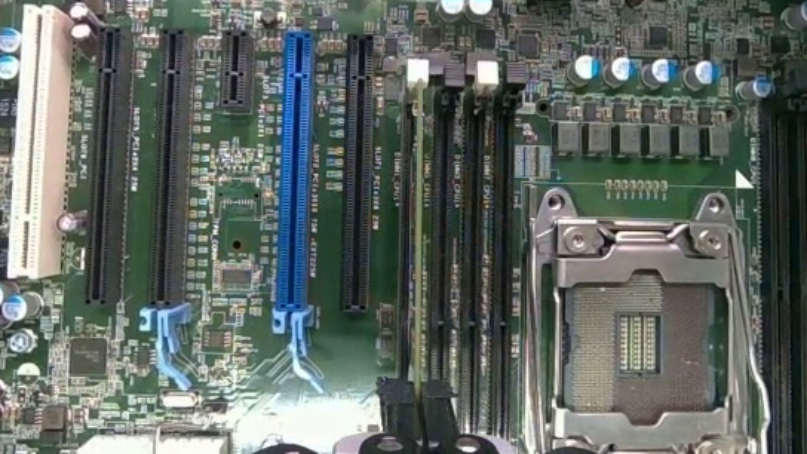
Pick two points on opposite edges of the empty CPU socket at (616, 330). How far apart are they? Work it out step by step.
Actual span: about 7.6 cm
Endpoints: (527, 327), (752, 335)
Span in pixels = sqrt((752 - 527)^2 + (335 - 327)^2) = 225 px
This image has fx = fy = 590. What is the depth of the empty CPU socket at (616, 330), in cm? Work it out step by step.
Depth = focal length * actual span / span in pixels = 590 * 7.6 / 225 = 19.9 cm
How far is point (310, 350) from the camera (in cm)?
19.3
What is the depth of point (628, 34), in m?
0.203
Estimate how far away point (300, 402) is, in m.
0.192
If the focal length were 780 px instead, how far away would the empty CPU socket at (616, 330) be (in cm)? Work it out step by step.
Depth = focal length * actual span / span in pixels = 780 * 7.6 / 225 = 26.3 cm
